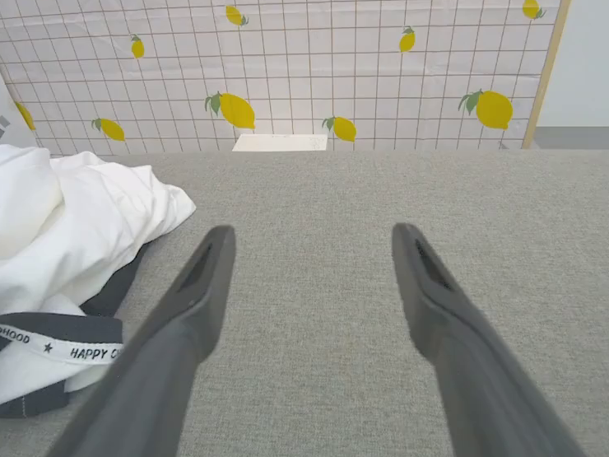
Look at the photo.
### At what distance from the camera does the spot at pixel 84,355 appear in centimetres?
Approximately 21.0 cm

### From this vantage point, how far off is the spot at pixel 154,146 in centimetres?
Approximately 105.3 cm

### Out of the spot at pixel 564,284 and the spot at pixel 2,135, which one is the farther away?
The spot at pixel 2,135

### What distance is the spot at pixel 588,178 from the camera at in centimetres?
Approximately 38.8 cm

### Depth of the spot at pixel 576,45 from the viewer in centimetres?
Approximately 97.4 cm

